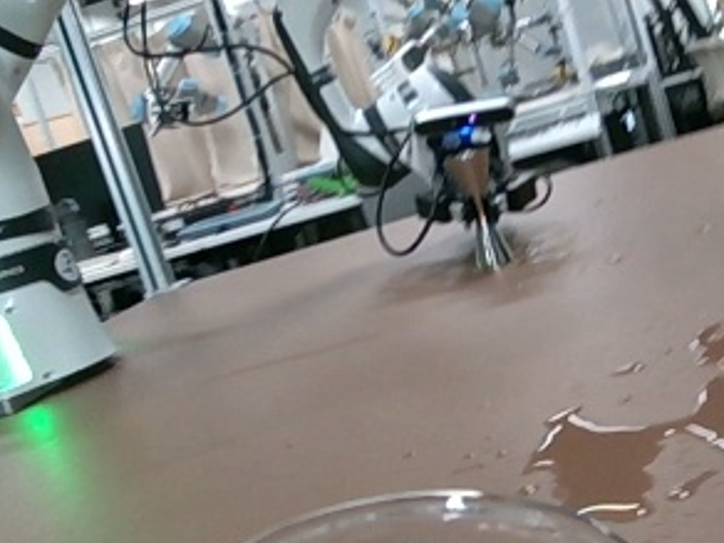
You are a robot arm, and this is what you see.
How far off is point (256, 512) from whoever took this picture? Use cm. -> 52.9 centimetres.
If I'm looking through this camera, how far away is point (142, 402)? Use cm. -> 89.9 centimetres.
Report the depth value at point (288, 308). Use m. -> 1.146 metres.
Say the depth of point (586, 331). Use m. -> 0.640 metres.
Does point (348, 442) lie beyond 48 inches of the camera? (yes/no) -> No.
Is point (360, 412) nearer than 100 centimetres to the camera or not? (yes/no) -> Yes.
